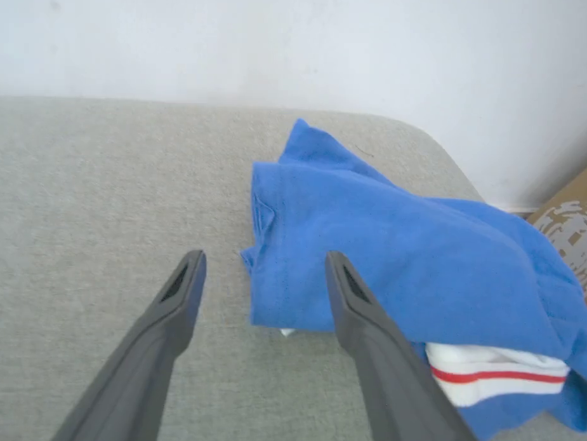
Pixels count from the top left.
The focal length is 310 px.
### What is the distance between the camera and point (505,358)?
6.5 inches.

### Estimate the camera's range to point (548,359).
6.4 inches.

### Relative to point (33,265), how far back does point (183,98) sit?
10.7 inches.

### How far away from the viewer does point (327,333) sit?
7.0 inches.

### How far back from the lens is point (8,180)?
7.5 inches.

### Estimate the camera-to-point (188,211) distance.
8.2 inches.

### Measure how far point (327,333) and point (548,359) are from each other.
4.4 inches.

